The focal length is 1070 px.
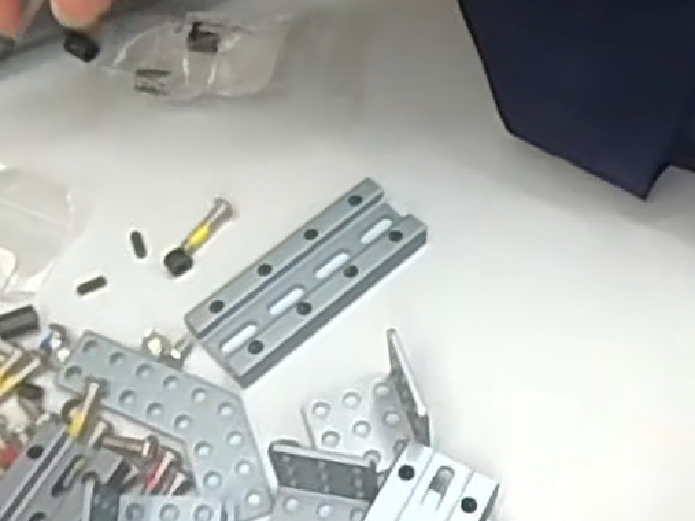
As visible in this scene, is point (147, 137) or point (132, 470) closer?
point (132, 470)

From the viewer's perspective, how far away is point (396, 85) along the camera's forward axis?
0.31 metres

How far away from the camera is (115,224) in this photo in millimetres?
299

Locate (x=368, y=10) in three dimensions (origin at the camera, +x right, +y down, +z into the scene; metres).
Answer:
(0.006, -0.078, 0.332)

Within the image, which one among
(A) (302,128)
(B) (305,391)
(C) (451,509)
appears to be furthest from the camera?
(A) (302,128)

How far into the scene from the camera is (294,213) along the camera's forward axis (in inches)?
11.88

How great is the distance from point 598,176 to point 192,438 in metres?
0.13

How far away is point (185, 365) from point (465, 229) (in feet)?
0.28

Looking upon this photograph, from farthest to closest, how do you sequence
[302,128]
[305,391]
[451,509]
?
[302,128]
[305,391]
[451,509]

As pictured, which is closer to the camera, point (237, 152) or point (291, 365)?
point (291, 365)

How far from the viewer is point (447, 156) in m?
0.30

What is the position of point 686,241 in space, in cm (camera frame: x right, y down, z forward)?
(9.1, -0.5, 28.8)

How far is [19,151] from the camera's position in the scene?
313mm

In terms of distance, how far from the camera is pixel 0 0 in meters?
0.28

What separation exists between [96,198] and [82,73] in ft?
0.15

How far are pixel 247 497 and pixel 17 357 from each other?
0.07 metres

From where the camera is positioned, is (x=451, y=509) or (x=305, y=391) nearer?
(x=451, y=509)

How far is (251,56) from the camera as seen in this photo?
0.32m

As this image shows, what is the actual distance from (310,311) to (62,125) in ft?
0.33

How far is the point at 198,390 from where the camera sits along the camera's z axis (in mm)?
272

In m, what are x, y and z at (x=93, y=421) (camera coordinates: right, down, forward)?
(-0.062, 0.039, 0.266)

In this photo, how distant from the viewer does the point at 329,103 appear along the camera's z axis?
308 millimetres

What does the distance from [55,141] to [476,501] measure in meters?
0.16
